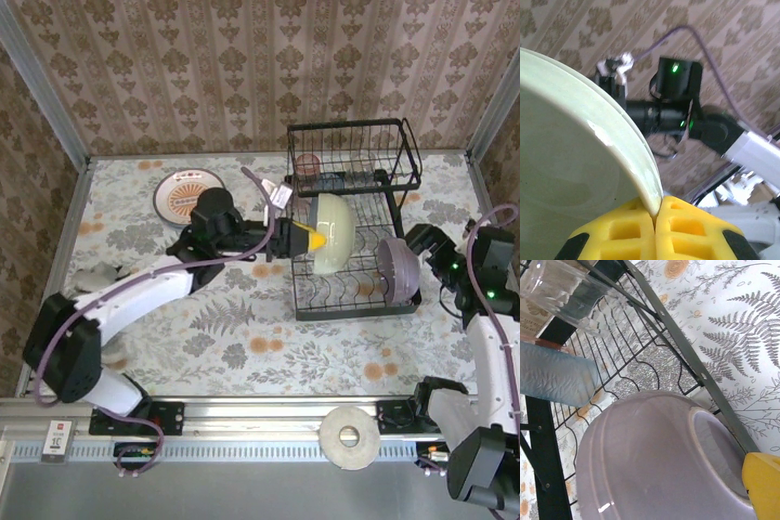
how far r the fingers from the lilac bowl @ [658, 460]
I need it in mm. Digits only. 45
